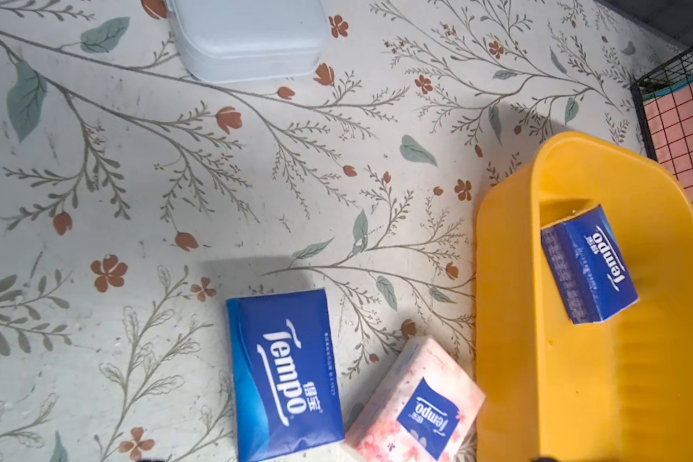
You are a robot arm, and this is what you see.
(1) Could a parallel gripper set to 100 millimetres close around the dark blue Tempo packet at (279, 326)?
Solution: yes
(2) Quick one: depth of the dark blue Tempo packet at (279, 326)? Roughly is fine. Don't use digits.
Solution: one hundred eighty-eight millimetres
